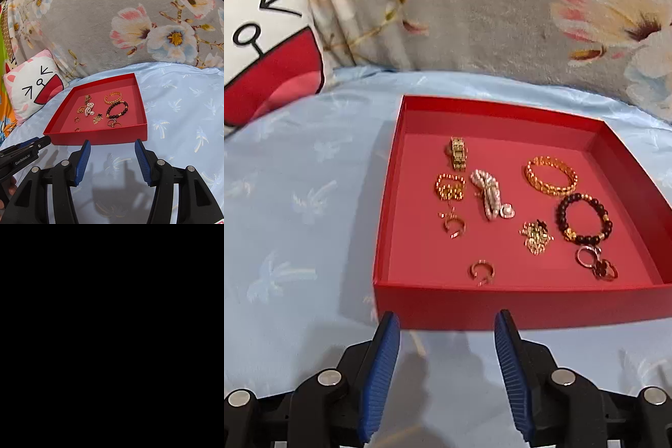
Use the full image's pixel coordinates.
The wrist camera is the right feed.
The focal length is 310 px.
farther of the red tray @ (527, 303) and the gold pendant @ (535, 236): The gold pendant
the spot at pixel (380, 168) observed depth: 29.5 cm
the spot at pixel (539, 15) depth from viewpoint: 35.3 cm
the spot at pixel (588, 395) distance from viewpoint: 6.5 cm
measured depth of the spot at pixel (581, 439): 5.1 cm
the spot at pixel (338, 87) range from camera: 38.7 cm
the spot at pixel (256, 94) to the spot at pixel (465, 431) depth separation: 17.1 cm
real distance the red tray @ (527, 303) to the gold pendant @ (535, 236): 9.8 cm
